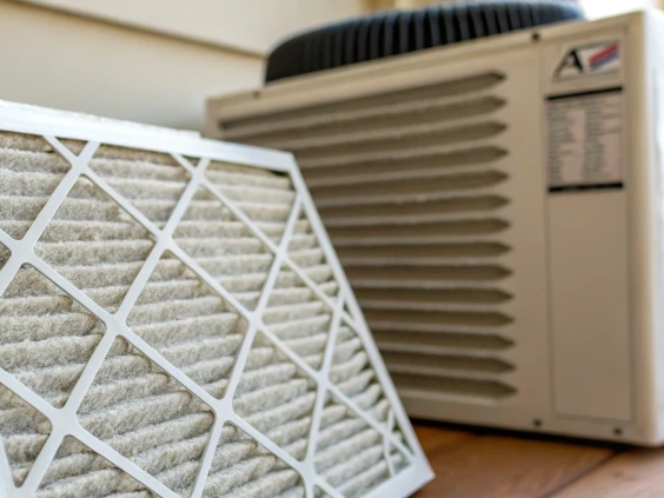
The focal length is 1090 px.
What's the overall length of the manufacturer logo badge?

0.3 feet

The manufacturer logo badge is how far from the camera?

4.6 feet

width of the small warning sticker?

0.3 feet

